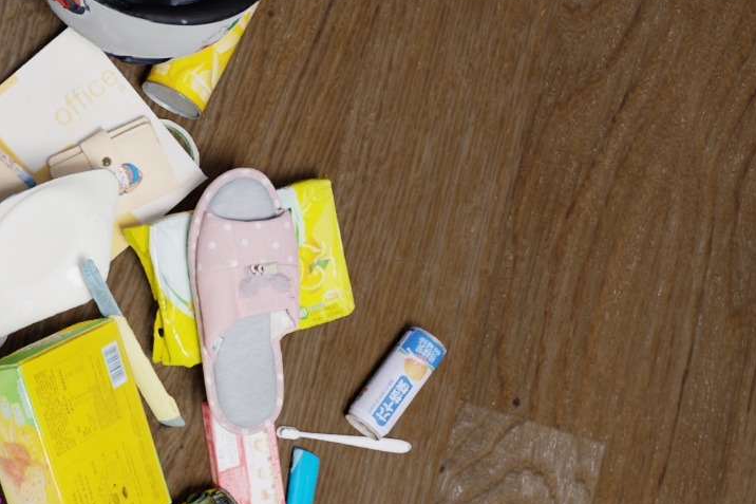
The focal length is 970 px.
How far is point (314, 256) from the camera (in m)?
1.011
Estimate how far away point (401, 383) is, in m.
1.109
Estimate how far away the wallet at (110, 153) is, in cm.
98.4
